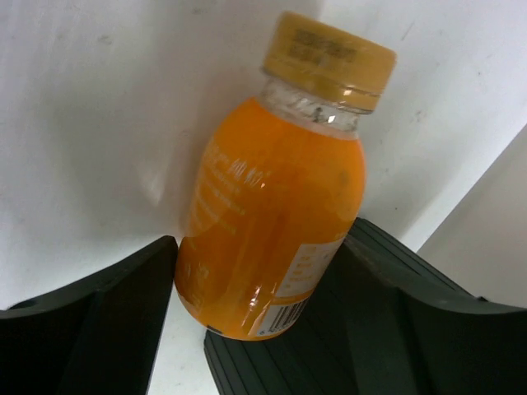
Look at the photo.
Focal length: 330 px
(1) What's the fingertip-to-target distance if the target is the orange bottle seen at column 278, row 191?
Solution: 6.0 centimetres
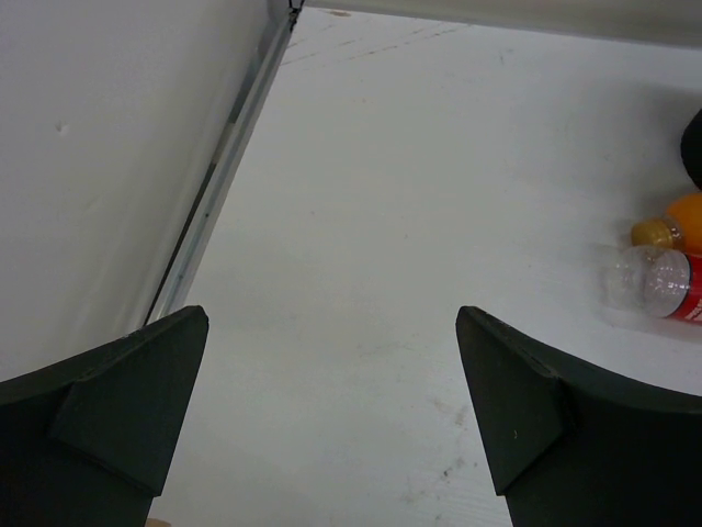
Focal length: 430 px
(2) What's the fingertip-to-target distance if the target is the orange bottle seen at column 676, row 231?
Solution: 41.1 centimetres
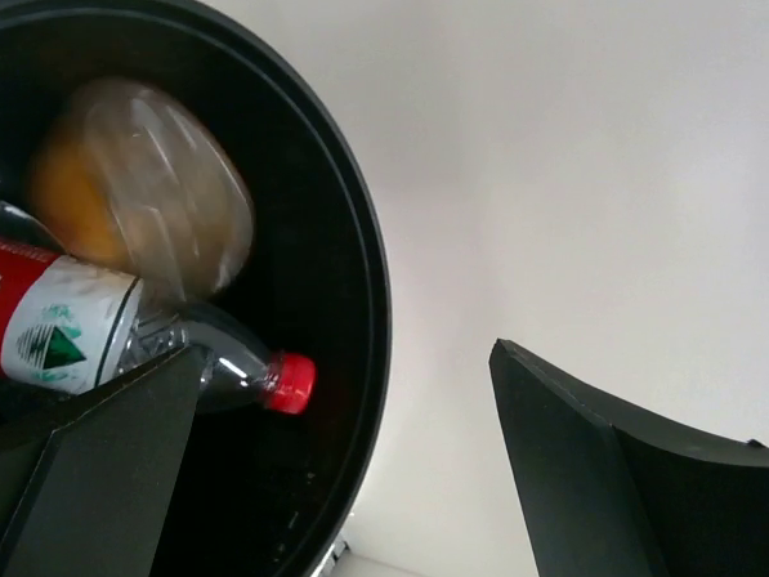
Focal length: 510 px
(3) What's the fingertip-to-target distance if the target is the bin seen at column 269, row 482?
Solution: 13.8 centimetres
